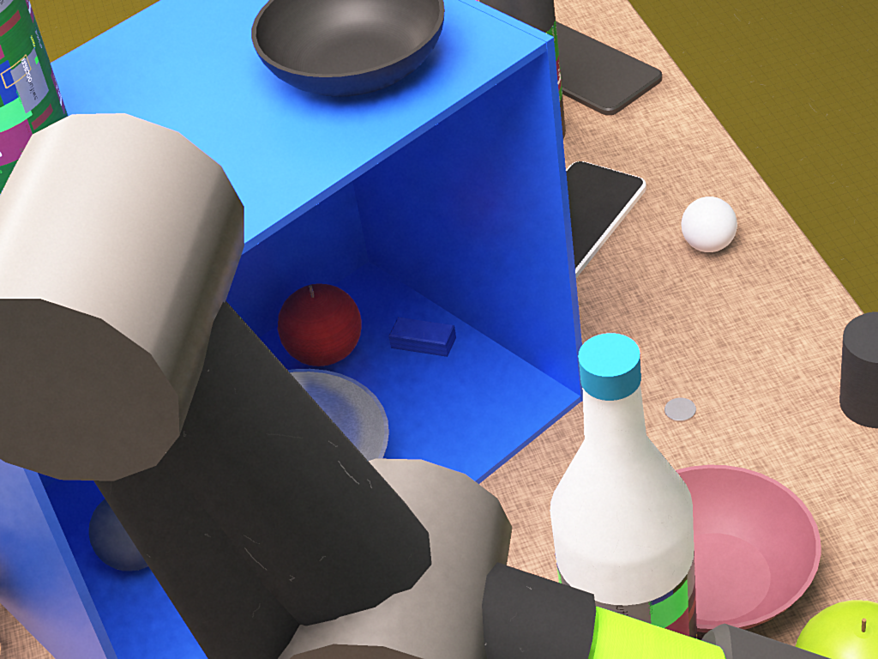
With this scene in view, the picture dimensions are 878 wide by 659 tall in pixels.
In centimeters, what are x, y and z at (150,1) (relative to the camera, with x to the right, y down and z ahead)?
(-52.2, -59.3, 307.5)

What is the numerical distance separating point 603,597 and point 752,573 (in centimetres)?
21.8

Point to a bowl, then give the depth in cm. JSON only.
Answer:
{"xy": [345, 42], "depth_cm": 103.3}

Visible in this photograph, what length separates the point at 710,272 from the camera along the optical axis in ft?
4.293

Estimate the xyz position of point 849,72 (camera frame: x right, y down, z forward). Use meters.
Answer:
(0.643, -0.402, 2.663)

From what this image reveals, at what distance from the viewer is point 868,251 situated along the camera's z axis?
2361mm

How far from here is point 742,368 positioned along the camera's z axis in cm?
123.0

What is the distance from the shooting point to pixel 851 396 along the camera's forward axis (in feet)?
3.826

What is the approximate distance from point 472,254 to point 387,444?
150 millimetres

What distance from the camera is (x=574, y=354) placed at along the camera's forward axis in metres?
1.196

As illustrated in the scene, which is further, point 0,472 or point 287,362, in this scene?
point 287,362

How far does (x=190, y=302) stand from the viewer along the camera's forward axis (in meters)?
0.518

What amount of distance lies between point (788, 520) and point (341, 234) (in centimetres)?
42.5

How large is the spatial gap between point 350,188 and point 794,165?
4.449 ft

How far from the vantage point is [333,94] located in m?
0.976

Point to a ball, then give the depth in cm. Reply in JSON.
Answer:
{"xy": [709, 224], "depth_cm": 129.5}

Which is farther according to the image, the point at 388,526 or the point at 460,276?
the point at 460,276

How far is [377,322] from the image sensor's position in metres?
1.306

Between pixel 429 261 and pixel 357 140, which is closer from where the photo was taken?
pixel 357 140
